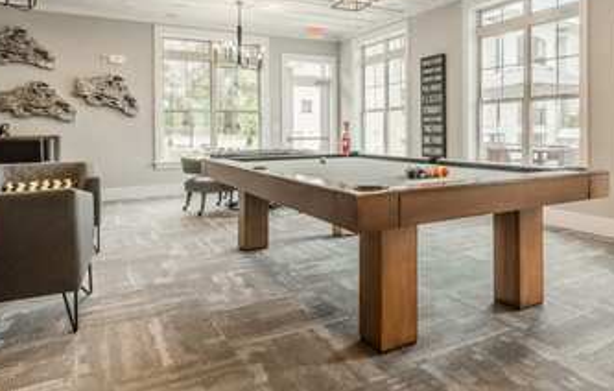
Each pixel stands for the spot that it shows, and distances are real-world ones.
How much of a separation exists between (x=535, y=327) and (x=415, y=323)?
0.67m

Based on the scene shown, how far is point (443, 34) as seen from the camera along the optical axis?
20.4 feet

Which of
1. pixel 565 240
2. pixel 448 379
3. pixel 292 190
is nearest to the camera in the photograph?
pixel 448 379

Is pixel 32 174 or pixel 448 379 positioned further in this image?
pixel 32 174

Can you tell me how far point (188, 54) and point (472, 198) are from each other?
7.00 metres

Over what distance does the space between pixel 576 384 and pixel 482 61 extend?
472 cm

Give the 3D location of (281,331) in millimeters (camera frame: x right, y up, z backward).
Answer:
(-97, -691, -2760)

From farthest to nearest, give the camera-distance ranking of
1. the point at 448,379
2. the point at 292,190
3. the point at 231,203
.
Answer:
the point at 231,203
the point at 292,190
the point at 448,379

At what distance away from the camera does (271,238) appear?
4874 millimetres

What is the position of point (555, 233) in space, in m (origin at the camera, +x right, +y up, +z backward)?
(2.47, -0.37, -4.51)

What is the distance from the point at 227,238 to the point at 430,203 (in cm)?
312

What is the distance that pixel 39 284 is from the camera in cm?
281

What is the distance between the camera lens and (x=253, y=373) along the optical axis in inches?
91.9

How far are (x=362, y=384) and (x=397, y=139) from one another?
6165mm

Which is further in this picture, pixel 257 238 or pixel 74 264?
pixel 257 238

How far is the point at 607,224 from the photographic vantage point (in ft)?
13.8

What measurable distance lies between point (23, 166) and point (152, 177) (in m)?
3.86

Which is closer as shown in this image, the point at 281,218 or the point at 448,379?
the point at 448,379

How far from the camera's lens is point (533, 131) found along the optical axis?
5126mm

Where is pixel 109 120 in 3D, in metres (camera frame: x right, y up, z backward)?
(-2.86, 1.20, -7.92)

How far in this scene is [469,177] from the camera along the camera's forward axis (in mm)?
2704

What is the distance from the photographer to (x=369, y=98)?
8.58 meters

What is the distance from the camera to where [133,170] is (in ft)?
26.7
